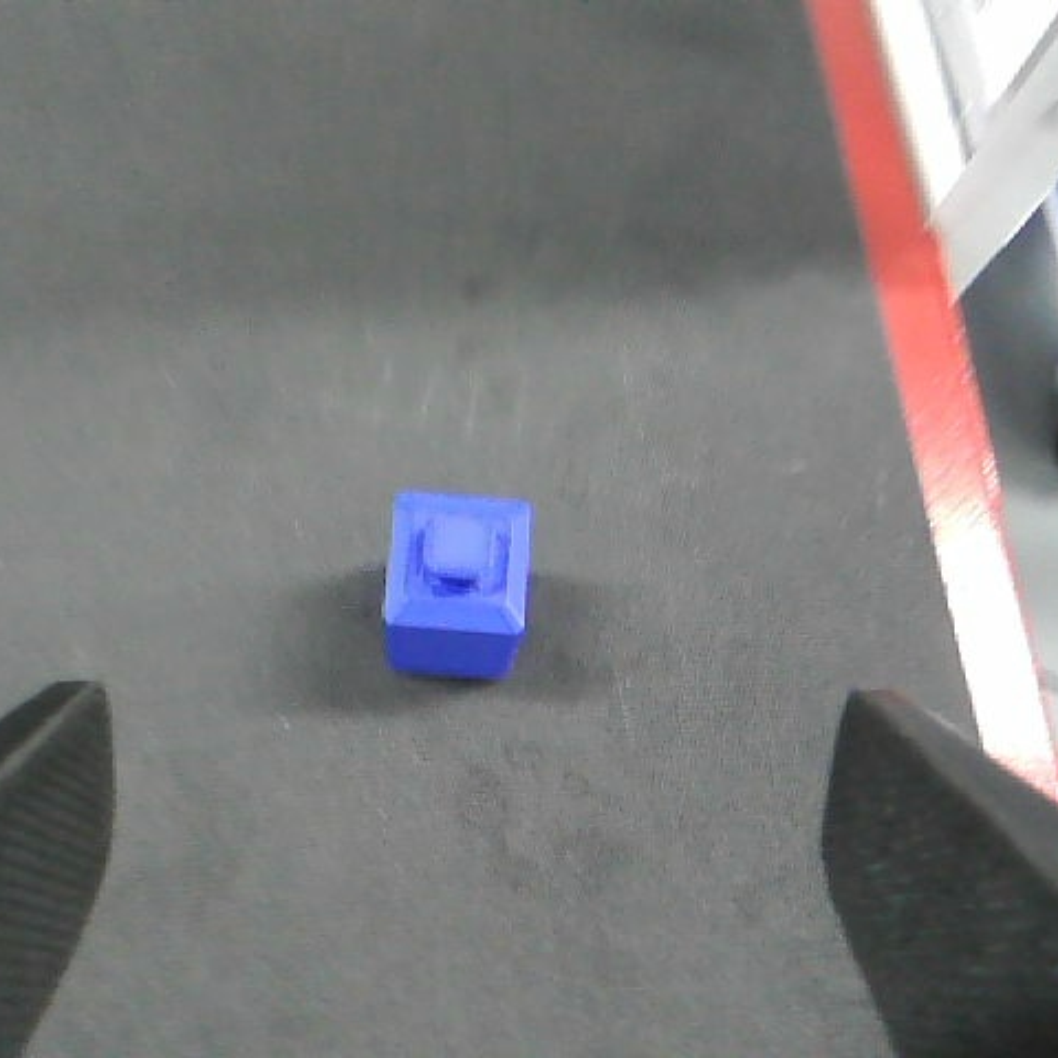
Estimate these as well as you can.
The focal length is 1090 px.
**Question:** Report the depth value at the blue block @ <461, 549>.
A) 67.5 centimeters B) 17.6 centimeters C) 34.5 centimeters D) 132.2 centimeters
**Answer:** C

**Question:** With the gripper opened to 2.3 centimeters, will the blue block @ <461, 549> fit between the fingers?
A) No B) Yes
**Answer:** A

